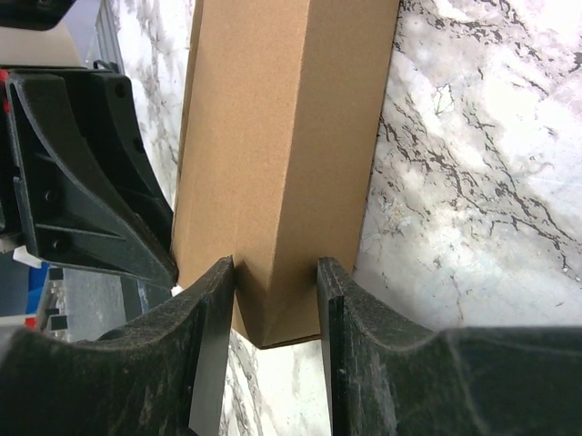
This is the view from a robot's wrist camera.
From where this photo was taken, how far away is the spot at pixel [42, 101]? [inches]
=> 6 inches
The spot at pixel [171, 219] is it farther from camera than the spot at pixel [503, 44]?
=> yes
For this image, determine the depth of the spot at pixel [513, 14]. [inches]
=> 5 inches
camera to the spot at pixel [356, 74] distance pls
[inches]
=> 6 inches
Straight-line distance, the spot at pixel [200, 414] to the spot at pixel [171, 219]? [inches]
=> 6 inches
